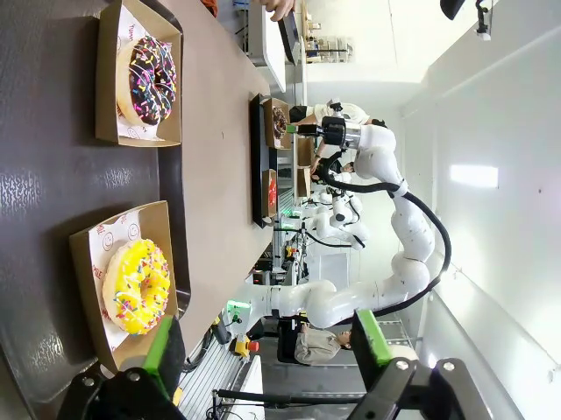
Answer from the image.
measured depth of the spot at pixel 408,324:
4.120 m.
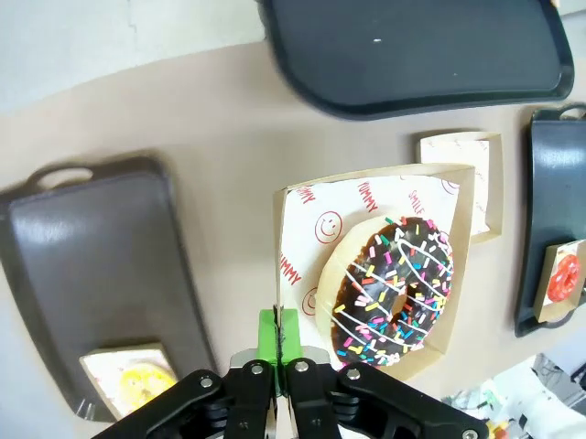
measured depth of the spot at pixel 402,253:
0.158 m.
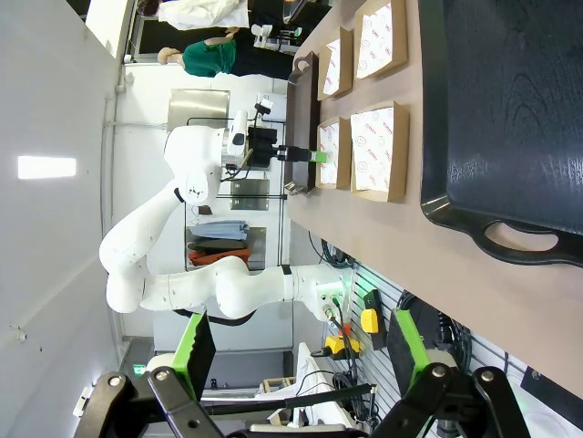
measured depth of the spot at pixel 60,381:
2.234 m.
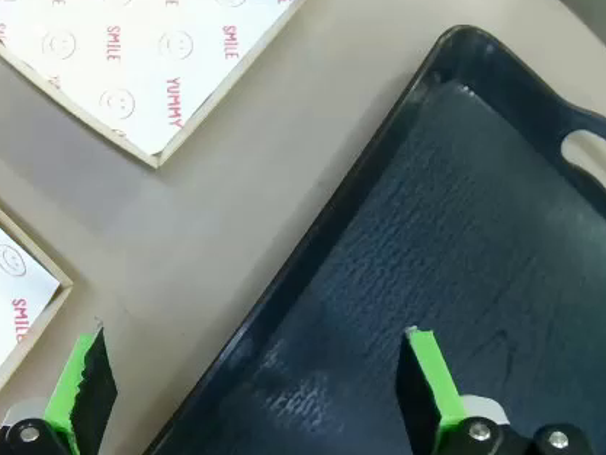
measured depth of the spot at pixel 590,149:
0.306 m.
